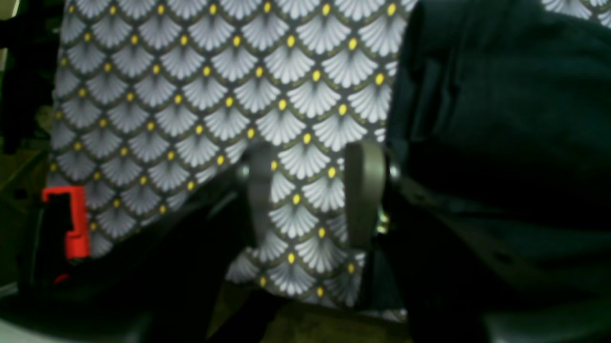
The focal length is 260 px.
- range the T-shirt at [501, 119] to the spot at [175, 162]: 0.206 m
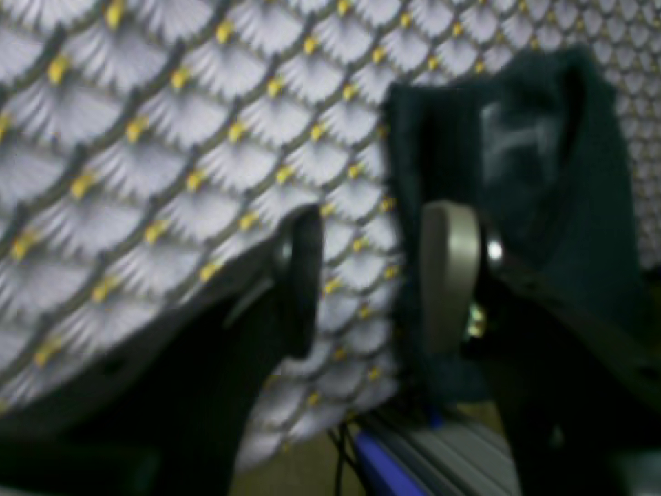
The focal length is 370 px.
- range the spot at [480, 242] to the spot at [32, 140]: 0.150 m
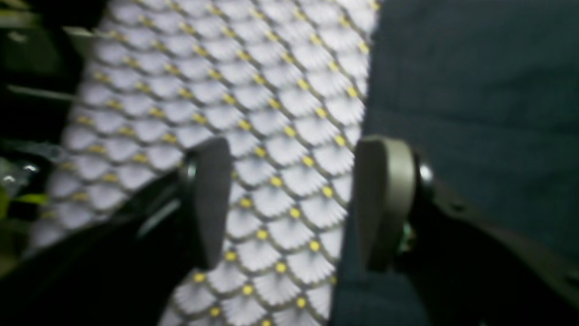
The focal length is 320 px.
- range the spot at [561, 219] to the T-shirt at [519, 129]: 0.065 m
